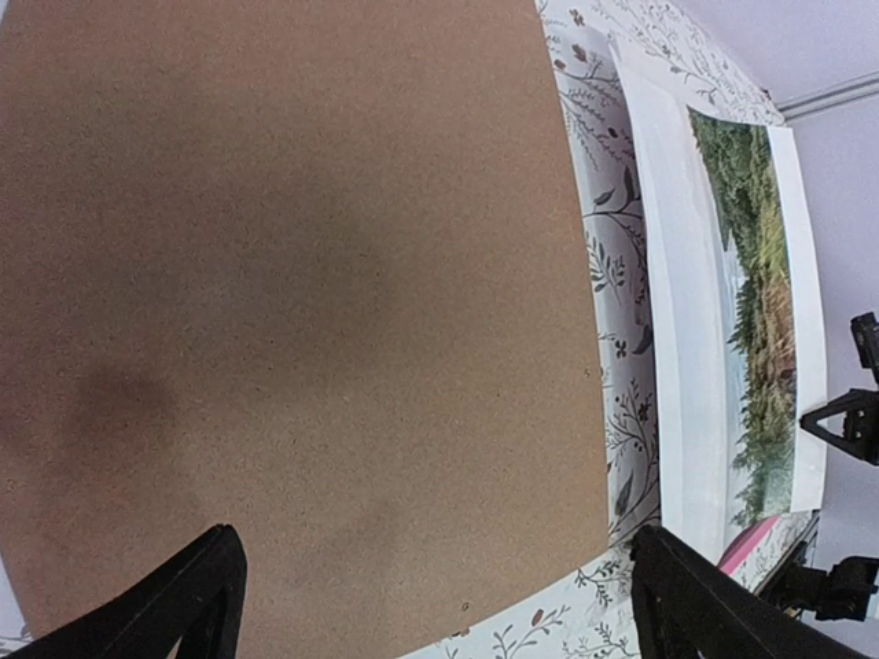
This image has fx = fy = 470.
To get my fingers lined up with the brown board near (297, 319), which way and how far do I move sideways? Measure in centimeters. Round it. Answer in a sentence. The left/right gap between the gripper fingers and the brown board near (297, 319) measures 5 cm to the left.
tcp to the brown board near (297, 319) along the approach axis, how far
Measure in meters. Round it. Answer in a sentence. Depth-wise, along the approach, the brown board near (297, 319) lies in front of the fingers by 0.10 m.
